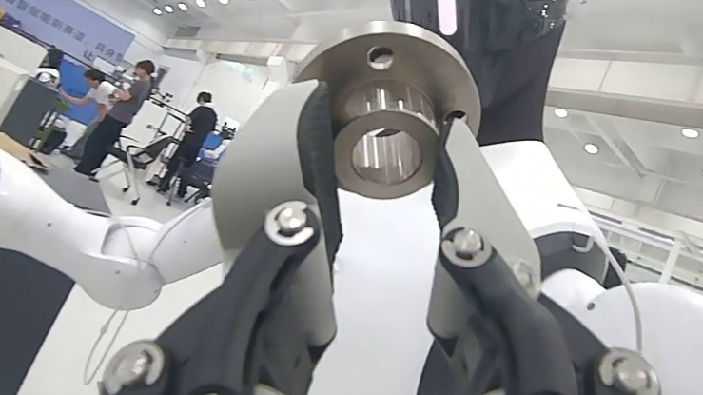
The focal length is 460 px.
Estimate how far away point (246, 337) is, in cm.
7.1
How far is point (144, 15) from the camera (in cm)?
790.5
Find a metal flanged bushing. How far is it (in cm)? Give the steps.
Pixel: (396, 79)
Edges: (363, 27), (426, 184)
Size in pixels = √((426 - 363)² + (184 - 27)²) = 169 px
Actual size ≈ 4.9 cm
Depth = focal length × actual size / size in pixels = 460 × 4.9 / 169 = 13.3 cm
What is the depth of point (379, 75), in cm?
13.3
